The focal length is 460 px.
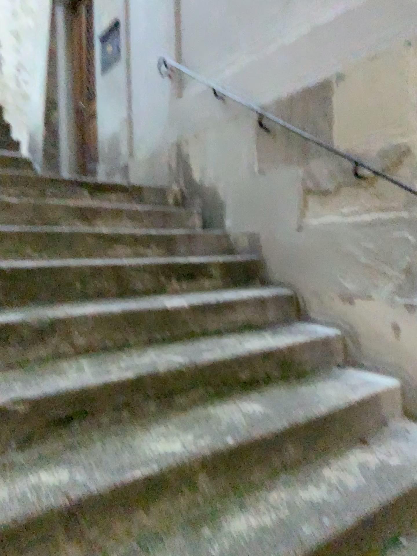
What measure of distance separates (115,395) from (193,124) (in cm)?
219

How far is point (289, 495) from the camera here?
1320 mm

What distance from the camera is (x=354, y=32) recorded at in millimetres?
2072

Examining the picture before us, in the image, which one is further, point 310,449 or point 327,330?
point 327,330

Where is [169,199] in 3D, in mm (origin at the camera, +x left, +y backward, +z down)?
(261, -3176, -493)

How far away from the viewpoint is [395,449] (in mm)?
1622

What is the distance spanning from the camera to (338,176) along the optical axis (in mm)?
2152

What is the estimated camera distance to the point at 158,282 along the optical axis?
230 cm

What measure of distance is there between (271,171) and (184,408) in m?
1.44

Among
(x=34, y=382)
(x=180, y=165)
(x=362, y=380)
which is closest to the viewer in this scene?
(x=34, y=382)

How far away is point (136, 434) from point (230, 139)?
78.4 inches

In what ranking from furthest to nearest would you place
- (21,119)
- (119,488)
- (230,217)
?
(21,119), (230,217), (119,488)

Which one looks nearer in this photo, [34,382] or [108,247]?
[34,382]

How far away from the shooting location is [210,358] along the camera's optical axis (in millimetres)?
1710

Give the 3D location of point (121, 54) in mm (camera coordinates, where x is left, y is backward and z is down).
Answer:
(777, -4195, -1966)

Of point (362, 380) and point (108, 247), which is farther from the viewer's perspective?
point (108, 247)

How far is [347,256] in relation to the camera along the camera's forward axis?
213 cm

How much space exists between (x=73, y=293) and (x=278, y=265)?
3.64 feet

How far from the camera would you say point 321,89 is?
2.21 meters

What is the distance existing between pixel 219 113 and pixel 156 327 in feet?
5.37

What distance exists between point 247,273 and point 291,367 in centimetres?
83

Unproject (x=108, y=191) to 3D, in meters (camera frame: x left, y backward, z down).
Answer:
(0.66, -3.08, -0.54)

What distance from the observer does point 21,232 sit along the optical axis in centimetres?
222
